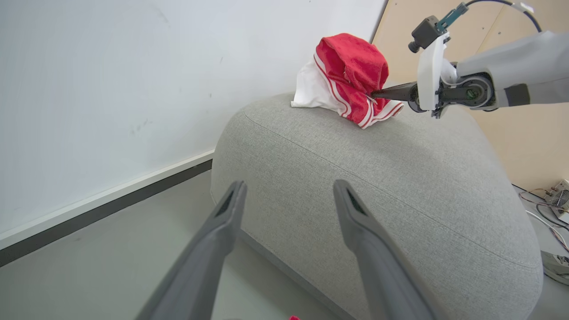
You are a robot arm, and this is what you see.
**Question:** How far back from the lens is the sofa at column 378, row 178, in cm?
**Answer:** 31 centimeters.

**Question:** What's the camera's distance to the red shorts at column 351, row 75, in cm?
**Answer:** 35 centimeters.

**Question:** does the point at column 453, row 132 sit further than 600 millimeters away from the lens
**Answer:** No.

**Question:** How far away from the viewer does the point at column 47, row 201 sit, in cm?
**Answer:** 40 centimeters.

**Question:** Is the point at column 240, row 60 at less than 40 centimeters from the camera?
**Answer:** No.

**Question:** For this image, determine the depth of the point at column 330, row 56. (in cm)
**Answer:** 37 centimeters.

